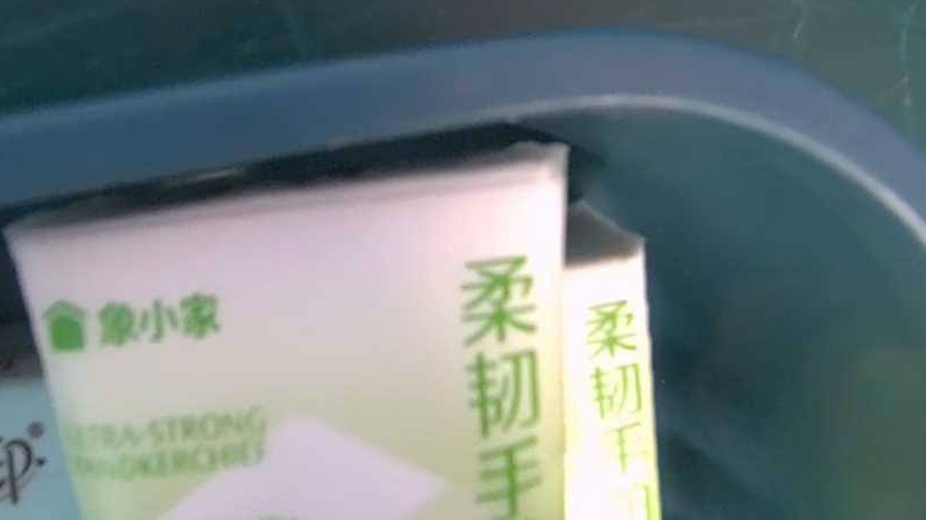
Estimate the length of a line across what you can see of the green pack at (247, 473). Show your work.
True size ~ 4.8 cm
Endpoints: (71, 474), (563, 472)
Apparent size = sqrt((563 - 71)**2 + (474 - 472)**2) = 492 px
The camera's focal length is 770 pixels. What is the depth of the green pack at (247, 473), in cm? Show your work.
Distance = focal length * true size / apparent size = 770 * 4.8 / 492 = 7.5 cm
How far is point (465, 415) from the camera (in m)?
0.075
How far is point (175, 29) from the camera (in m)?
0.118
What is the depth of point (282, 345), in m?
0.073
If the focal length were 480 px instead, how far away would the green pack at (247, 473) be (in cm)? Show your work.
Distance = focal length * true size / apparent size = 480 * 4.8 / 492 = 4.7 cm
